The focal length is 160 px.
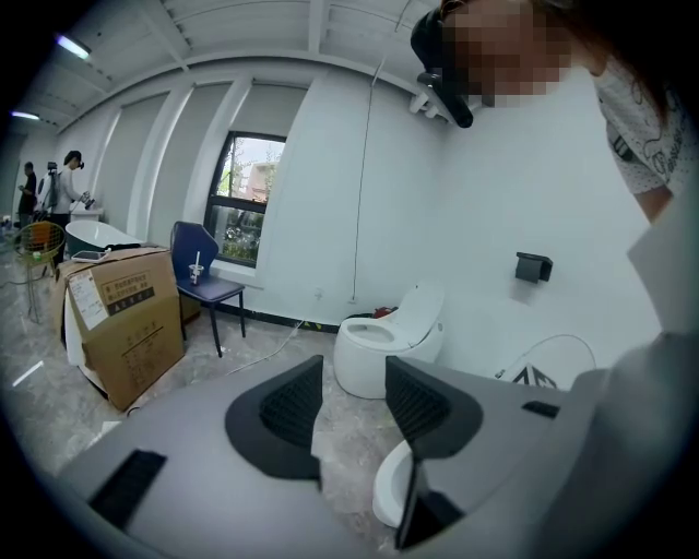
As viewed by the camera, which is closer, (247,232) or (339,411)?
(339,411)

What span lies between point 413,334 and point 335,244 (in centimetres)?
98.4

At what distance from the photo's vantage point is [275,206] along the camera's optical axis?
1.30 m

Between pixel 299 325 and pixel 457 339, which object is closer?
pixel 457 339

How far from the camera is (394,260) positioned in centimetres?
158.5

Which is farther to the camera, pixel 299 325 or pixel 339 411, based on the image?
pixel 299 325

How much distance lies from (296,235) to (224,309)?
103.1 cm

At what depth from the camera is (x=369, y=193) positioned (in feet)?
4.66

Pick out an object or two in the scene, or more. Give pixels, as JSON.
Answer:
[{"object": "ceiling lamp", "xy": [74, 45]}, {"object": "window", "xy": [246, 195]}]

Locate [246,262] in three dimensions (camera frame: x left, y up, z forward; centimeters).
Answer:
(118.0, 15.7, 165.3)

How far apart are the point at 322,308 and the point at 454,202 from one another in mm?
1581

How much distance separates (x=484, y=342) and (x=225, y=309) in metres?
2.12

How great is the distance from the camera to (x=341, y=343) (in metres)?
0.88

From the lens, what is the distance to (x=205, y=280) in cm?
97.0

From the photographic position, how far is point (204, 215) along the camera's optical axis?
4.528 ft

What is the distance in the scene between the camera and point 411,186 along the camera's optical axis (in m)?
1.46

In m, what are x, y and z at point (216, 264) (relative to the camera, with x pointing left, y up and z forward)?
(1.352, 0.118, 1.377)

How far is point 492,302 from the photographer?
2.674 feet
